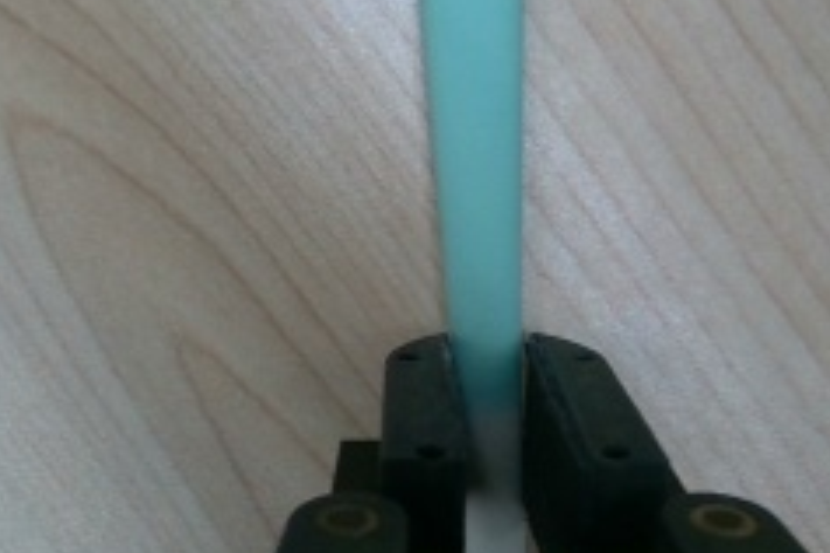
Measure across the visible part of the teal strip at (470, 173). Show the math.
Real span ≈ 1.2 cm
Opposite edges: (436, 173), (520, 173)
Span in pixels = 520 − 436 = 84 px
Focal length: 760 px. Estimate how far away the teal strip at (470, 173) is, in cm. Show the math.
Depth = focal length × real span / span in pixels = 760 × 1.2 / 84 = 10.9 cm
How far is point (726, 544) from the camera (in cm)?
6.6
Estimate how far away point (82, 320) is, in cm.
10.9
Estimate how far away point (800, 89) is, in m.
0.11
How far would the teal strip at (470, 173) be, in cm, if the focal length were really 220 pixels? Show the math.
Depth = focal length × real span / span in pixels = 220 × 1.2 / 84 = 3.1 cm
